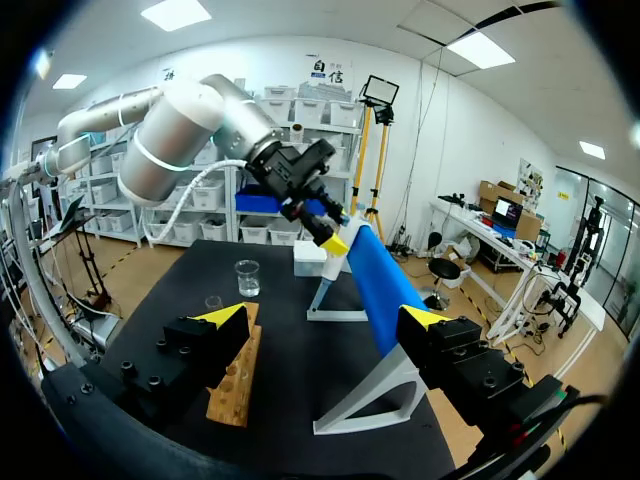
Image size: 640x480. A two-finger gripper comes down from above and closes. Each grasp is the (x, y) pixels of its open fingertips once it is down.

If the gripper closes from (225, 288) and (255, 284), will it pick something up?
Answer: No

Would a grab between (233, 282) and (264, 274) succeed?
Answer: Yes

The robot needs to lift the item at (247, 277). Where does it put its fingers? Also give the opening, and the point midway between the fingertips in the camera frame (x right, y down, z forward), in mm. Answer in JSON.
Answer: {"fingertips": [[232, 276], [263, 274]], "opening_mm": 84, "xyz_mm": [-204, 112, 531]}

